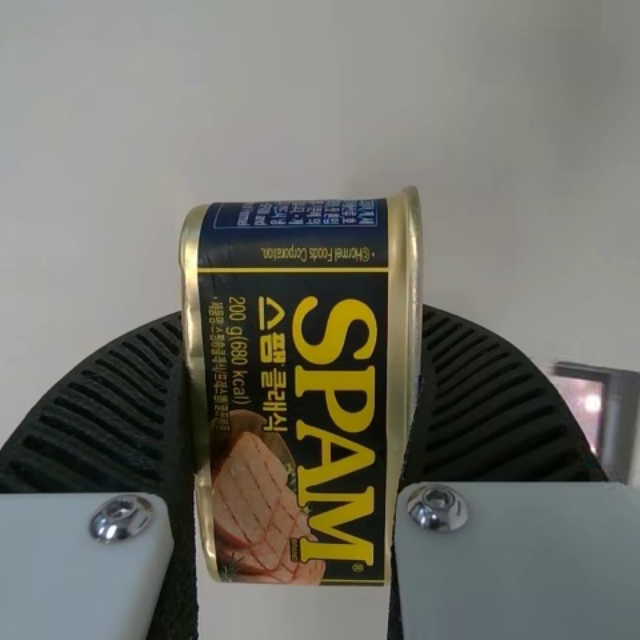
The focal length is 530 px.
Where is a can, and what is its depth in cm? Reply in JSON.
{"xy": [302, 299], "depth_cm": 9.6}
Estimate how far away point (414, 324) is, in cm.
9.7
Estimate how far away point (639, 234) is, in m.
0.27
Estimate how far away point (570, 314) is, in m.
0.26
